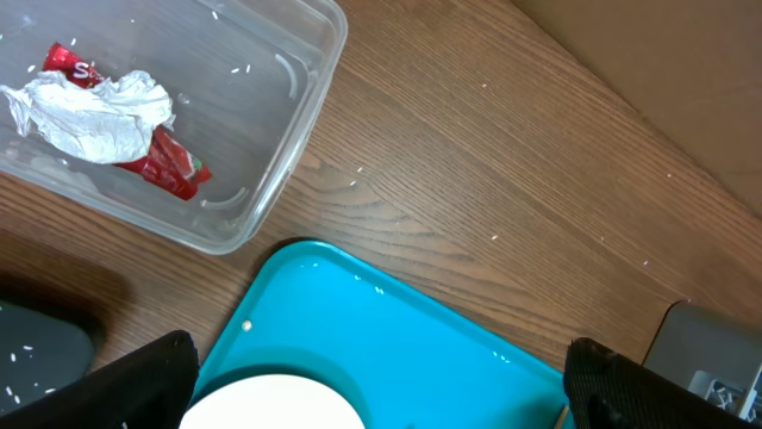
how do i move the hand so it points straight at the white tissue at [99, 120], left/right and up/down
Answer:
0.196 m to the left; 0.015 m up
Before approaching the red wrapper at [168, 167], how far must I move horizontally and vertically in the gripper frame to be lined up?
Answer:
0.165 m to the left; 0.025 m down
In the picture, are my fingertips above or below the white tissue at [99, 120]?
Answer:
below
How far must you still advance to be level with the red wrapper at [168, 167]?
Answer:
0.212 m
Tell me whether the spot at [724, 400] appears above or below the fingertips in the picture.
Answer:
below
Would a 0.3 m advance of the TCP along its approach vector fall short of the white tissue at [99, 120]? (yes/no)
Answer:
no
